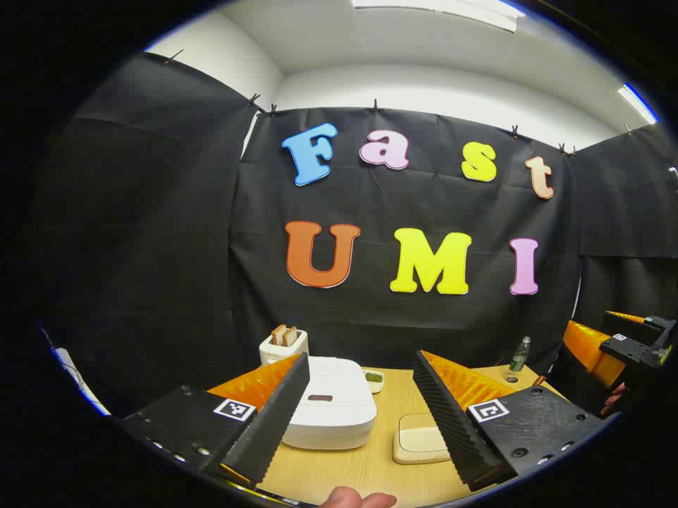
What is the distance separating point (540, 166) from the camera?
690 mm

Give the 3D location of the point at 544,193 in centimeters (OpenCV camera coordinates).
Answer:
(94.3, -33.8, 69.0)

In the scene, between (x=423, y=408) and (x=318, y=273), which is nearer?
(x=423, y=408)

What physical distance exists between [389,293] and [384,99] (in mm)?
1068

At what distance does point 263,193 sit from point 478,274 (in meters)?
0.989

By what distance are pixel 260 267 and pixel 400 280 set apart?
568 mm

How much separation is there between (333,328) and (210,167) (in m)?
0.892

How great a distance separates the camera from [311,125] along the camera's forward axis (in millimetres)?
907

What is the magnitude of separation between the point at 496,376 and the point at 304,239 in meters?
0.976

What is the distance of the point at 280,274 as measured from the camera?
89.6 cm

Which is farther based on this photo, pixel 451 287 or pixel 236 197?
pixel 236 197

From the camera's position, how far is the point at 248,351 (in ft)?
2.956

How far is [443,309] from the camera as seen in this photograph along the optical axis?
809 millimetres

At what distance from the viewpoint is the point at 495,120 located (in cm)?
78.8

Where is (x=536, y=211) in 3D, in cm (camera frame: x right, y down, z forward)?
(88.7, -23.3, 71.6)

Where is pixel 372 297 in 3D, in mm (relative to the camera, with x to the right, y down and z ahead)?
(128, 192, 850)

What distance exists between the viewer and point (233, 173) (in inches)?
34.19

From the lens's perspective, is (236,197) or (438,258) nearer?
(438,258)

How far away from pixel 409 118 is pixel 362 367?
4.177 feet

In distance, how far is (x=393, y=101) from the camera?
86.5 cm

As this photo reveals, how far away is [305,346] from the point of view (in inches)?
27.86
